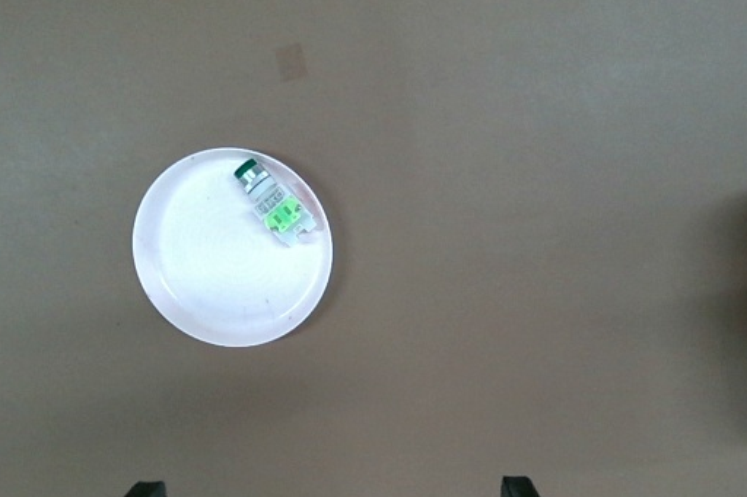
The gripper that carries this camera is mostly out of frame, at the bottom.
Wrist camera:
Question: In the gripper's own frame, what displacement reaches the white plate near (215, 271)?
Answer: left: 14.2 cm, up: 3.4 cm, forward: 38.2 cm

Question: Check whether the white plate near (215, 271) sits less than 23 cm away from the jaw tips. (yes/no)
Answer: no

